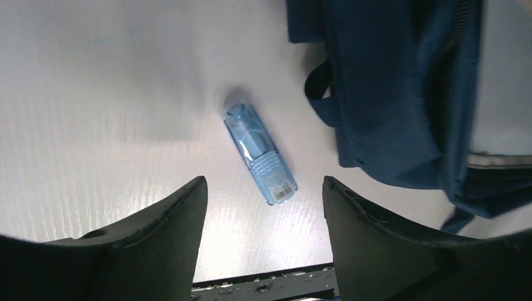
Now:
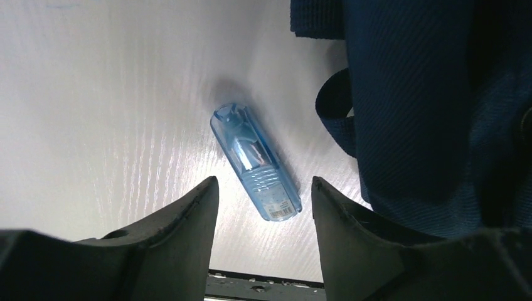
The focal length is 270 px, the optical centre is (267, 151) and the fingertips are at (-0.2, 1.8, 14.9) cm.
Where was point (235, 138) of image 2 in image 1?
[246, 131]
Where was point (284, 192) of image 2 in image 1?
[284, 173]
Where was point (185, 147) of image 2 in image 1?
[201, 146]
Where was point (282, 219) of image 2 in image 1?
[285, 200]
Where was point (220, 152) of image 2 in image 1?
[232, 145]
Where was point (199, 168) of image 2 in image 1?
[213, 162]
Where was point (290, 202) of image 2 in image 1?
[289, 181]
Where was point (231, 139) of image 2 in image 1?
[242, 132]
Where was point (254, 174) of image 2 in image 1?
[260, 161]
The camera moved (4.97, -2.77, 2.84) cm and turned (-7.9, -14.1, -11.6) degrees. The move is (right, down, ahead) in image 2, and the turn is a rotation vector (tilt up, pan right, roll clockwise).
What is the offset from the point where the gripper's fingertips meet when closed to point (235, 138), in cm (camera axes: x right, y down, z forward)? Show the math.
Match in image 1: (246, 131)
Lens distortion: small
Corrected for the turn = (246, 131) rotated by (7.9, 14.1, 11.6) degrees = (321, 95)
Disparity in x = 321 - 235 = 86 px
Pixels from centre = 321 - 267 = 54 px
Depth = (focal length × move right - pixels from centre × move ahead) / disparity = (270 × 4.97 - 54 × 2.84) / 86 = (1341.9 - 153.36) / 86 = 1188.54 / 86 = 13.8 cm
Right of the camera = (x - centre x) × depth / focal length = (235 - 267) × 13.8 / 270 = -1.6 cm
Down from the camera = (y - centre y) × depth / focal length = (138 - 151) × 13.8 / 270 = -0.7 cm
Offset = (right, down, depth) - fingertips = (-1.6, -0.7, 13.8) - (-0.2, 1.8, 14.9) = (-1.4, -2.5, -1.1) cm
Between the fingers? no
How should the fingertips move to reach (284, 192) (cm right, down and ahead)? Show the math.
Match in image 1: (284, 173)
Lens distortion: small
Corrected for the turn = (284, 173) rotated by (7.9, 14.1, 11.6) degrees = (351, 146)
Disparity in x = 351 - 284 = 67 px
Pixels from centre = 351 - 267 = 84 px
Depth = (focal length × move right - pixels from centre × move ahead) / disparity = (270 × 4.97 - 84 × 2.84) / 67 = (1341.9 - 238.56) / 67 = 1103.34 / 67 = 16.5 cm
Right of the camera = (x - centre x) × depth / focal length = (284 - 267) × 16.5 / 270 = 1.0 cm
Down from the camera = (y - centre y) × depth / focal length = (192 - 151) × 16.5 / 270 = 2.5 cm
Offset = (right, down, depth) - fingertips = (1.0, 2.5, 16.5) - (-0.2, 1.8, 14.9) = (1.2, 0.7, 1.6) cm
Between the fingers? maybe
